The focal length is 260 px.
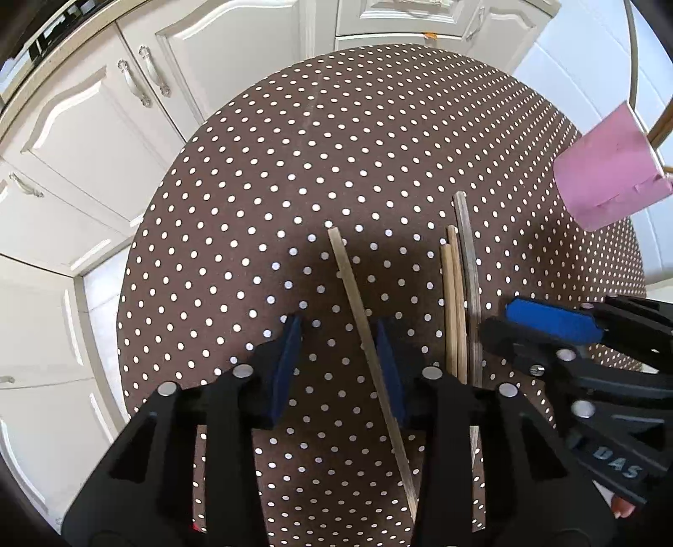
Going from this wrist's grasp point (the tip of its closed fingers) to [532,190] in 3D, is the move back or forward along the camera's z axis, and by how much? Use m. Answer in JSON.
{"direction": "forward", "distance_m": 0.020}

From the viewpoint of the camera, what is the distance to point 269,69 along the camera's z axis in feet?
1.43

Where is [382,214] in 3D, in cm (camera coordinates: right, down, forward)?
(2.4, -2.4, 13.5)

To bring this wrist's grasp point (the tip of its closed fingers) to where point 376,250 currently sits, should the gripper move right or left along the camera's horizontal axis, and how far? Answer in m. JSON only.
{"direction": "right", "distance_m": 0.020}

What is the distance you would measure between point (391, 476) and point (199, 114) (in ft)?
2.18

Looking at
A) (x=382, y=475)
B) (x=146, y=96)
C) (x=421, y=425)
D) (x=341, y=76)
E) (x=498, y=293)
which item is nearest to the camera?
(x=421, y=425)

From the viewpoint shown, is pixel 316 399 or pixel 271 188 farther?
pixel 271 188

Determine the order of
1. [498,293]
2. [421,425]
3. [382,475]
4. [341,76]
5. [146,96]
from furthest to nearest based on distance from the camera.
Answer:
[146,96]
[341,76]
[498,293]
[382,475]
[421,425]

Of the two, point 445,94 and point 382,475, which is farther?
point 445,94

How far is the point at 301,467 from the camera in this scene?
0.10 m

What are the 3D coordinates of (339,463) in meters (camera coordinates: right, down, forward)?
(0.001, 0.105, 0.105)

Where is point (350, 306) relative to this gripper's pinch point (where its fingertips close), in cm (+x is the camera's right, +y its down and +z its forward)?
(0.6, -1.2, -0.7)

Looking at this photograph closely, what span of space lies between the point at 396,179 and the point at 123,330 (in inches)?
7.28

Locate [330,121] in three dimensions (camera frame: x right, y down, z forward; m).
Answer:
(-0.005, -0.087, 0.148)

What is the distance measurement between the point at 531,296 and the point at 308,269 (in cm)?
14.2

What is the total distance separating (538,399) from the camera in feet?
0.38

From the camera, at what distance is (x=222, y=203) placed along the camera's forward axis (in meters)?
0.13

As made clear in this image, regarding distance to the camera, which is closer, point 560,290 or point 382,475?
point 382,475

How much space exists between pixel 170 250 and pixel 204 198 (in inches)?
1.39

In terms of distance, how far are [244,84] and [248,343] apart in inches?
21.93

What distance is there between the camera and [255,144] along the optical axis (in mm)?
141

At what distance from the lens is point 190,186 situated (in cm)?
13.3

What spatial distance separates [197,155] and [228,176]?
0.102ft

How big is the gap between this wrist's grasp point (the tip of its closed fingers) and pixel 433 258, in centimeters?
6.3

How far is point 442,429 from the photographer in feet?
0.16

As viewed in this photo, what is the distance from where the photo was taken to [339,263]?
12.8cm

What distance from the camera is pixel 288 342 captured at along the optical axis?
9.2cm
